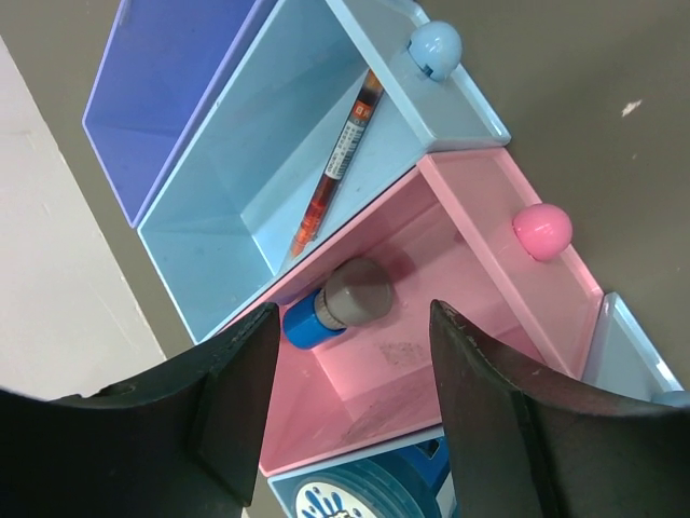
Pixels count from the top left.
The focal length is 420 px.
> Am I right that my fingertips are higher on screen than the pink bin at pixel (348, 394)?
Yes.
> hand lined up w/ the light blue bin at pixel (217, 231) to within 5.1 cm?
No.
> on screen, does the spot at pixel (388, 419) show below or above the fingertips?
Below.
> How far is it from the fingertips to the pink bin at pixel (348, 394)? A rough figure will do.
About 13 cm.
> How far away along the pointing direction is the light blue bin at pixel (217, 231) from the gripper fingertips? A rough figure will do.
About 10 cm.
